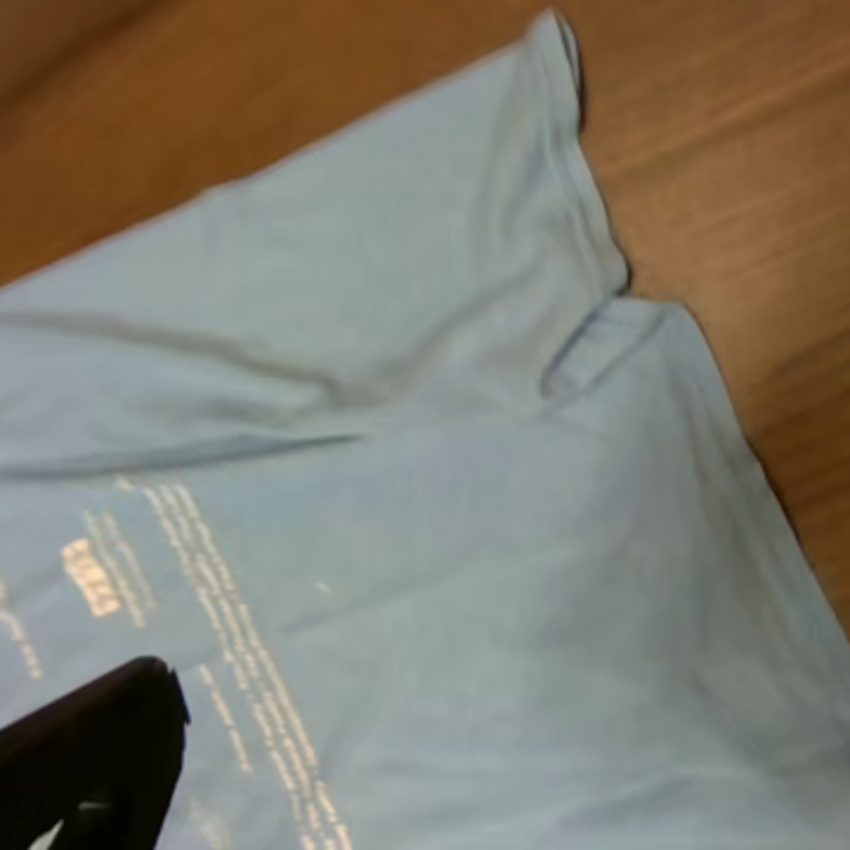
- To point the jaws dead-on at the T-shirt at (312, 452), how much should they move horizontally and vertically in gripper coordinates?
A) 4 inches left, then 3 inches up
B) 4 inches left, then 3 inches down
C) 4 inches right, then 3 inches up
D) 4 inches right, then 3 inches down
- B
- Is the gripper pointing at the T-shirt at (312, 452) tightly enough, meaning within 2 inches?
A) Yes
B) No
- B
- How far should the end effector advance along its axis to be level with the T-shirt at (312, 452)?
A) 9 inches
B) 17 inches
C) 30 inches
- A
